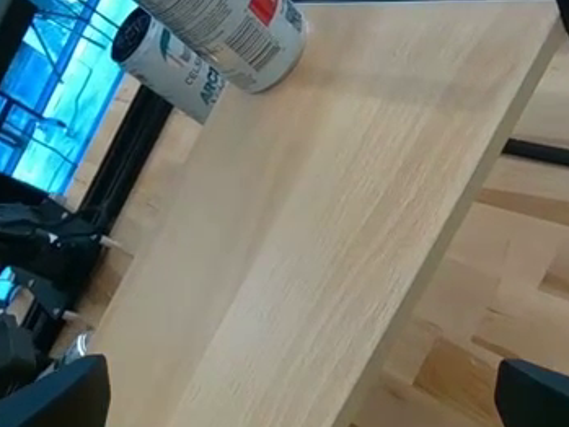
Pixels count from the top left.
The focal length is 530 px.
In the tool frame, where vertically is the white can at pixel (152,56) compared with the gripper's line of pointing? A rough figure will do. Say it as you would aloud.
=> eight centimetres up
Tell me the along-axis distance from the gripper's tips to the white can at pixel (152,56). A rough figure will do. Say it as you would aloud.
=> forty centimetres
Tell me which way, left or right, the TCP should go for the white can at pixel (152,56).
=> left
